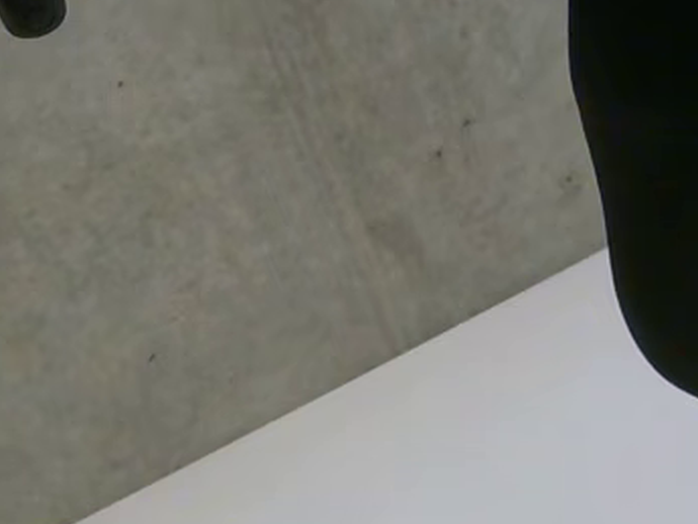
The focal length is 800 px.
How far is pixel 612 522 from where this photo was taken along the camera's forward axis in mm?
408

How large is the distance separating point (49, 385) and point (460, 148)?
41.7 cm

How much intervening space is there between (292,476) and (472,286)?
0.879ft

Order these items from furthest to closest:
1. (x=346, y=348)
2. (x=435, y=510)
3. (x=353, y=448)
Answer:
(x=346, y=348)
(x=353, y=448)
(x=435, y=510)

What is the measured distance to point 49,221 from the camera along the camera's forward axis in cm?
62.7

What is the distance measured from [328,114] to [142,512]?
0.370 metres

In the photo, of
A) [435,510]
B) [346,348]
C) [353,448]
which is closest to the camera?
[435,510]

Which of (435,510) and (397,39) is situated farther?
(397,39)

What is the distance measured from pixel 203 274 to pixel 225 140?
0.378ft

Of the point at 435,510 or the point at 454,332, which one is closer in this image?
the point at 435,510

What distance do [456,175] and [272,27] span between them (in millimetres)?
213

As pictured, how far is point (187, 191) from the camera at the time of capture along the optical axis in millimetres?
661

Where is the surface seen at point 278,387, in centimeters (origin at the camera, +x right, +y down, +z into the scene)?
(-6.4, 11.2, 70.6)

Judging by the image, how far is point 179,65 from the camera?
2.124 ft

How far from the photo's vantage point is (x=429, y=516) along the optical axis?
1.549 ft

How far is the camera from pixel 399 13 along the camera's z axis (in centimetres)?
70.5

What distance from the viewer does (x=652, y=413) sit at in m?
0.489

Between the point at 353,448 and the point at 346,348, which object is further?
the point at 346,348

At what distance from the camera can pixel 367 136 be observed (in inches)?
27.87

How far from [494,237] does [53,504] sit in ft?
1.514

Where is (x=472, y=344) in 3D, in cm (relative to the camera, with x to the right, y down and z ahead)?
(10.5, 7.2, 69.9)

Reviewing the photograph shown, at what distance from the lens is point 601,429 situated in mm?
492

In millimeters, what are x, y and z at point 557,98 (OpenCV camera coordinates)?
(193, -153, 765)
